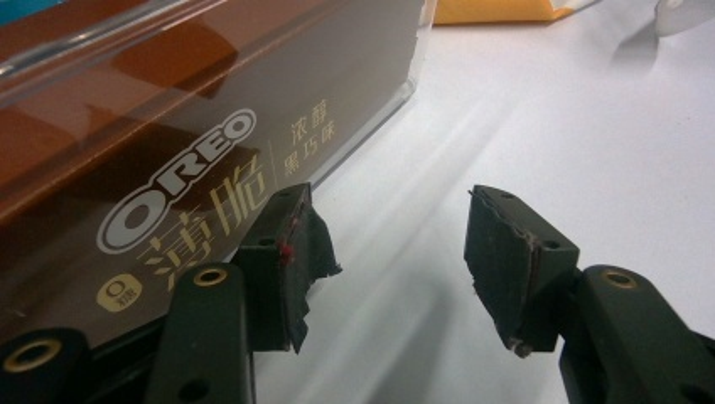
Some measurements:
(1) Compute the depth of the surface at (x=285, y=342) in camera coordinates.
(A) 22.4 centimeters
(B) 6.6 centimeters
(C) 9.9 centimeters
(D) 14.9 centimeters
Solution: (B) 6.6 centimeters
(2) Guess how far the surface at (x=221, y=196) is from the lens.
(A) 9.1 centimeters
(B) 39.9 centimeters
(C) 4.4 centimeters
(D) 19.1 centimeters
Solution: (A) 9.1 centimeters
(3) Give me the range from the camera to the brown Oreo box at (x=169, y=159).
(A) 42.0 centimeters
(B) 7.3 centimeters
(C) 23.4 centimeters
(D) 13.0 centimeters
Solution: (B) 7.3 centimeters
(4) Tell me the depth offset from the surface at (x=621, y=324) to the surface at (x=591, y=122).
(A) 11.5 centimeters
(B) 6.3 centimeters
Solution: (A) 11.5 centimeters
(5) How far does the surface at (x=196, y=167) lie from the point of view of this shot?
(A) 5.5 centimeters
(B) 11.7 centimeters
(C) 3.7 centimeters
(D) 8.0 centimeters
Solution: (D) 8.0 centimeters
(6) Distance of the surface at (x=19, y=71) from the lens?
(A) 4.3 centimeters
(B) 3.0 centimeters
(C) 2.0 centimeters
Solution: (A) 4.3 centimeters
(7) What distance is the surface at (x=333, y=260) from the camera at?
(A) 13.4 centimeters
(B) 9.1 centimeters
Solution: (B) 9.1 centimeters
